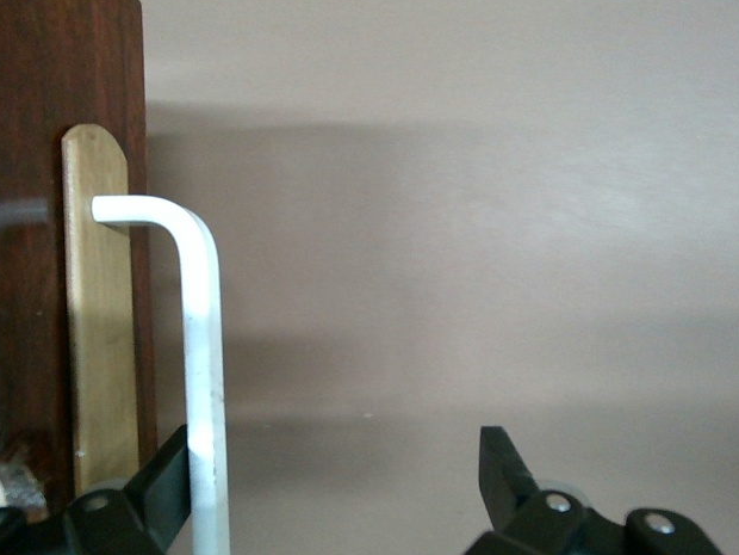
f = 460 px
> Which is farther from the spot the photo was taken from, the spot at pixel (646, 228) or the white U-shaped bar handle at pixel (202, 352)?
The spot at pixel (646, 228).
> Give me the range from the camera to the spot at pixel (150, 481).
Approx. 12 cm.
> am i right that the spot at pixel (688, 540) is further from camera than the spot at pixel (199, 295)
Reply YES or NO.
NO.
> Please tell me the depth of the spot at pixel (131, 217) as seen from the camera.
Approx. 14 cm.
> Tell me how far into the scene the spot at pixel (129, 312) sits, measured from the camera.
Approx. 15 cm.
